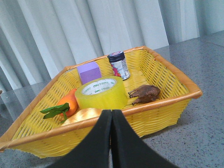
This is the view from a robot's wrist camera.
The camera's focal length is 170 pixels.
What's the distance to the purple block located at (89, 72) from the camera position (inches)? Around 19.0 in.
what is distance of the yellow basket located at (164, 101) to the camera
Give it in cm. Roughly 21.5 cm.
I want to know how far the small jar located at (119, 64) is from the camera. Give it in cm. Looks like 47.7 cm.
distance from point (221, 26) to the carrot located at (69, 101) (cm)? About 67.0 cm apart.
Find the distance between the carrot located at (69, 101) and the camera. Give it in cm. Maybe 37.9 cm.
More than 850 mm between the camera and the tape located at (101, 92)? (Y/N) N
